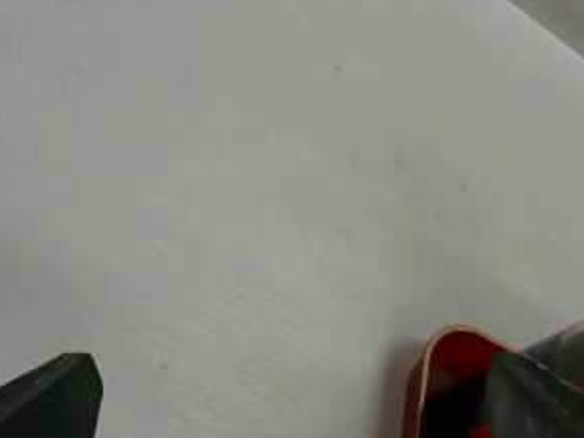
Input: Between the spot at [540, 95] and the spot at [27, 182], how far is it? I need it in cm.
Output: A string stretched from the spot at [27, 182] to the spot at [540, 95] would measure 35.5 cm.
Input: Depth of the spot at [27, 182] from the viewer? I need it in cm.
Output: The spot at [27, 182] lies at roughly 28.7 cm from the camera.
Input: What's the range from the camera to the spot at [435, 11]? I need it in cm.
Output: The range from the camera to the spot at [435, 11] is 49.8 cm.
